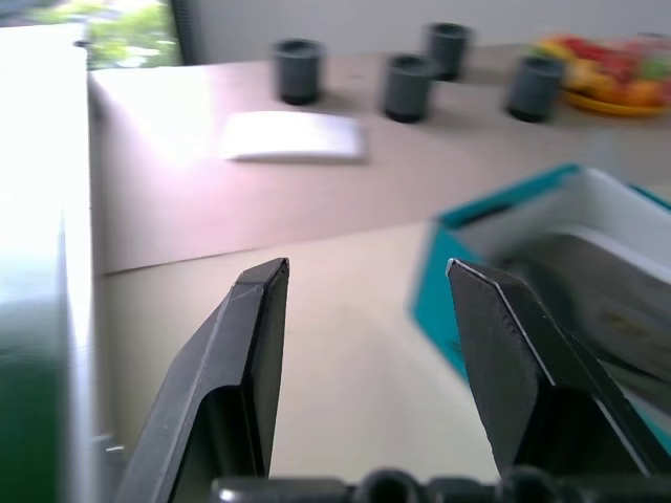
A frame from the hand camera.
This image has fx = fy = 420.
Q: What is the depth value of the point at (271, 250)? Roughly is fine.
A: 0.33 m
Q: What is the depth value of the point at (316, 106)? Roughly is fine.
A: 0.51 m
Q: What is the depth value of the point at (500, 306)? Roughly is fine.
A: 0.07 m
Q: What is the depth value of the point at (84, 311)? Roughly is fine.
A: 0.21 m
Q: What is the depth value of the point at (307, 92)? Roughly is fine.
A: 0.50 m
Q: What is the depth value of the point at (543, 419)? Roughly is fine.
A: 0.06 m
